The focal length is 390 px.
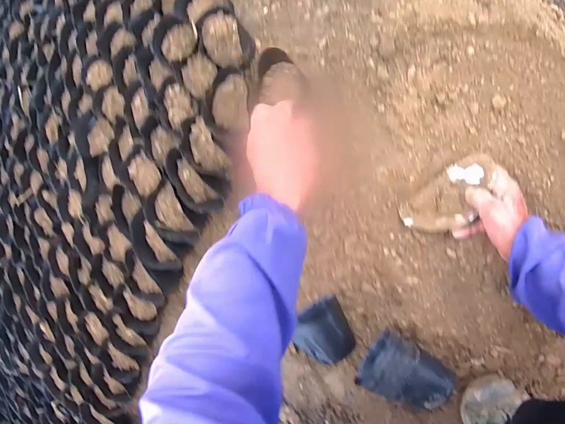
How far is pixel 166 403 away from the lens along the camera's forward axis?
274 millimetres

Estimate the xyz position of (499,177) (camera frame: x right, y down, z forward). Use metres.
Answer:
(0.258, -0.036, 0.405)

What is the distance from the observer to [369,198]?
0.492 metres

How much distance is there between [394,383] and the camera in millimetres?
445

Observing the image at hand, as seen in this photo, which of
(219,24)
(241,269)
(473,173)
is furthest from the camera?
(219,24)

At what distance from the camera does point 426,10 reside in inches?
16.57

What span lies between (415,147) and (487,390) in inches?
13.96

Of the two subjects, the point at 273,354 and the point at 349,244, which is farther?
the point at 349,244

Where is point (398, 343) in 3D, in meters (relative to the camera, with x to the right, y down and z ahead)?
(0.145, 0.173, 0.461)

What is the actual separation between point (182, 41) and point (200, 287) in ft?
1.141

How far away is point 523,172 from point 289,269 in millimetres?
335

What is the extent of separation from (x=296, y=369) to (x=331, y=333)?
0.439 feet

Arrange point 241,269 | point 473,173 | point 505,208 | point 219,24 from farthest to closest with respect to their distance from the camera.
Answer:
point 219,24, point 473,173, point 505,208, point 241,269

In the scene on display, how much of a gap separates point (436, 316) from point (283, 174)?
0.272 metres

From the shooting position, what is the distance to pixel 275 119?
0.403 metres

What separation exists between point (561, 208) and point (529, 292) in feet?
0.440

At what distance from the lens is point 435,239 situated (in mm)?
467

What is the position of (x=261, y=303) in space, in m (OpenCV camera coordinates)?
(-0.019, 0.082, 0.337)

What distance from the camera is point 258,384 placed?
318 millimetres

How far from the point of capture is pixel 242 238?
34.9cm

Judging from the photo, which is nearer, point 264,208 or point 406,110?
point 264,208

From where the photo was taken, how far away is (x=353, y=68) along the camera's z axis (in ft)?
1.555

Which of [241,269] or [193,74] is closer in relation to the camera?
[241,269]
